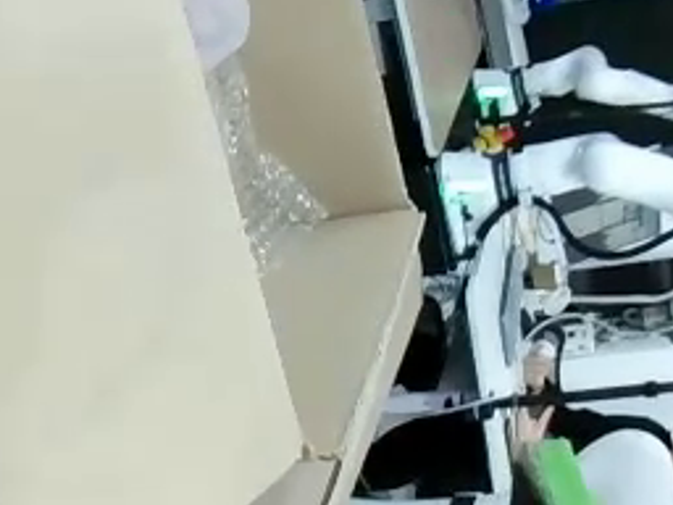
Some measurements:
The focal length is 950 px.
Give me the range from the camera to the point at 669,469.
36.9 in.
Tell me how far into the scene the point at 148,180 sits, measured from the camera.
9.9 in.
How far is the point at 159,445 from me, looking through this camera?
10.1 in.
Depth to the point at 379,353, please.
15.2 in.
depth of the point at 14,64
8.5 in.
